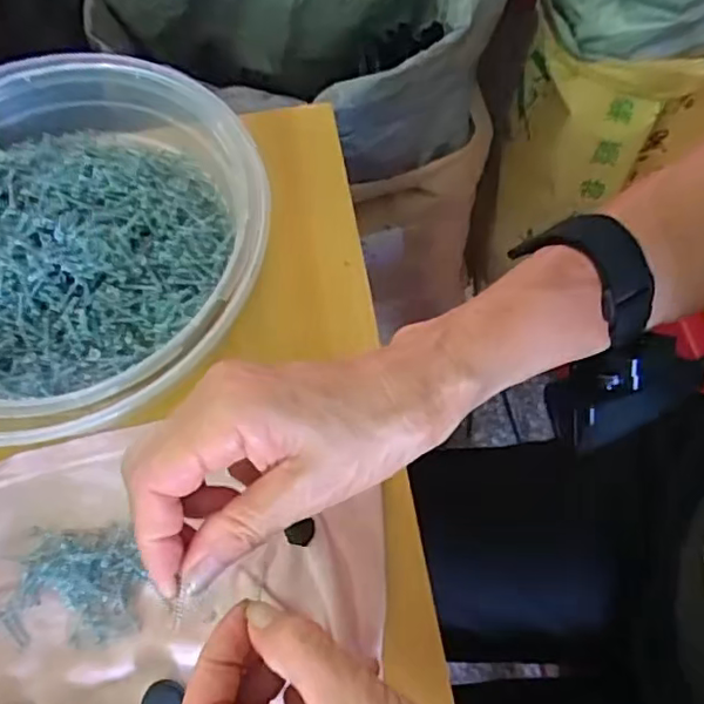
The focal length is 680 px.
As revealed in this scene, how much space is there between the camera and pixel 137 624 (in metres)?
0.287

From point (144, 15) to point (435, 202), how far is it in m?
0.321

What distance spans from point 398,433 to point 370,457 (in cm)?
1.3

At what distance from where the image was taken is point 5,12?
0.914 m

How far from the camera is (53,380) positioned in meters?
0.336

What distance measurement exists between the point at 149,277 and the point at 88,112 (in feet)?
0.397

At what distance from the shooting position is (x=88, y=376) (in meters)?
0.341

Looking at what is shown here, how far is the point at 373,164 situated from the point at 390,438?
1.420ft

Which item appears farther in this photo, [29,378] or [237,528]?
[29,378]

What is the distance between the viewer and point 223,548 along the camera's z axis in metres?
0.242

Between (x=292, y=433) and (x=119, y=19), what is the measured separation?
578mm

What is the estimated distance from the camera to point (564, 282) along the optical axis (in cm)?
28.6

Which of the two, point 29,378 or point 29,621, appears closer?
point 29,621

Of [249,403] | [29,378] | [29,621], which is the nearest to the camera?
[249,403]

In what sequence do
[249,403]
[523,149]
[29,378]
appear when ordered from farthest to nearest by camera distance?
[523,149] > [29,378] > [249,403]

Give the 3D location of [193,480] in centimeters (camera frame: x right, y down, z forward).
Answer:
(-5.6, 4.6, 23.5)

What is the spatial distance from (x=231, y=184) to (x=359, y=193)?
27.9 centimetres

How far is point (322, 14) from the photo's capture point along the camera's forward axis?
733 mm

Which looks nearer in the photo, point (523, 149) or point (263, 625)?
point (263, 625)

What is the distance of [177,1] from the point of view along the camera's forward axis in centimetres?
69.4

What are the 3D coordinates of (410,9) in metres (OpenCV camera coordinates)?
(0.059, -0.345, 0.753)

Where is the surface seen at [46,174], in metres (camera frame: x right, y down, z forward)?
(-0.165, -0.093, 0.381)

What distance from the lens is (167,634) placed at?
283 mm
